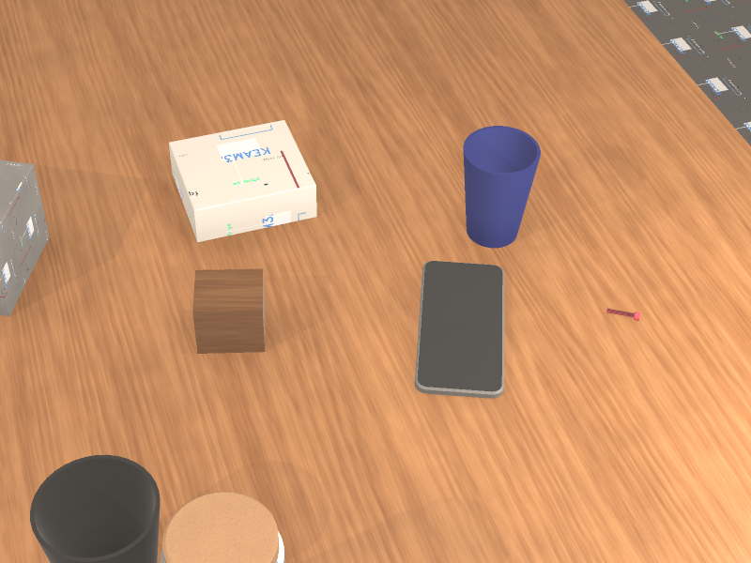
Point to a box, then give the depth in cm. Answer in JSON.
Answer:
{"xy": [242, 180], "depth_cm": 116.1}

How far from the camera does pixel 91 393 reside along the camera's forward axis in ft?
3.38

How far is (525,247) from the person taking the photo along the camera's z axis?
1.17m

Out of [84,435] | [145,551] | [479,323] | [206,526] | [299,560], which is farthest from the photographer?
[479,323]

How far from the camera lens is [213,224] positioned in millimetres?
1150

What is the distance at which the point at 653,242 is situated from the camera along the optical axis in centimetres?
117.5

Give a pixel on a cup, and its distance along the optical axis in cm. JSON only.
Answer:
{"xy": [495, 190], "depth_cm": 110.4}

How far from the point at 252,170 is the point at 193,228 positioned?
77 millimetres

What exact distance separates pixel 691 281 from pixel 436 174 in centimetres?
26.8

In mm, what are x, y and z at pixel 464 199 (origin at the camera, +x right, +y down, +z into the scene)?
(85, -79, 1212)

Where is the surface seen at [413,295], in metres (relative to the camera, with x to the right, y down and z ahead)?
(0.034, 0.012, 1.119)

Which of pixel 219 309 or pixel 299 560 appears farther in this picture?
pixel 219 309

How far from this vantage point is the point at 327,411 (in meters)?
1.02

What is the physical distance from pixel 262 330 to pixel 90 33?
1.691 ft

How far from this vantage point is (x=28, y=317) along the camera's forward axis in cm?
108.8

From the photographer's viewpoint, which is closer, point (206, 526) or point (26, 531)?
point (206, 526)

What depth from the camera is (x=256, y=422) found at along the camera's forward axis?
3.325ft

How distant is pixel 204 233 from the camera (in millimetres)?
1154

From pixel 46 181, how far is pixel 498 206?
1.435 ft
